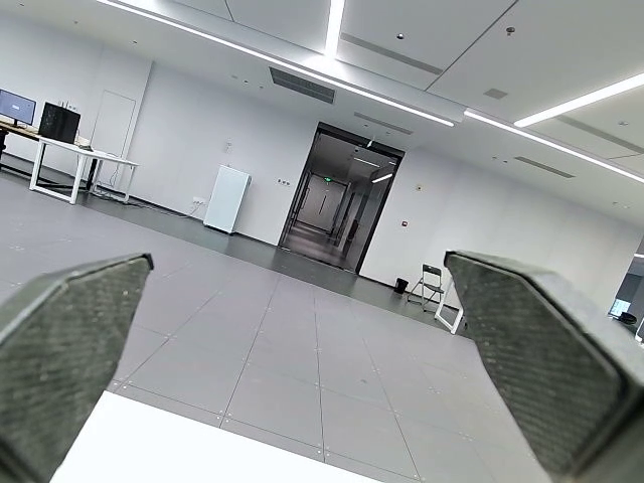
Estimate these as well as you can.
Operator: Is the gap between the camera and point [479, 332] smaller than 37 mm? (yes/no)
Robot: No.
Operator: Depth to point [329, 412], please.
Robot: About 149.1 cm.
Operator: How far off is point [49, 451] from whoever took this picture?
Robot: About 6.2 cm.
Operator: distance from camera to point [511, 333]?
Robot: About 6.8 cm.
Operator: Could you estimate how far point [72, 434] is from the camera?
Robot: About 6.9 cm.
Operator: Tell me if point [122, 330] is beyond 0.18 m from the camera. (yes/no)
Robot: No.
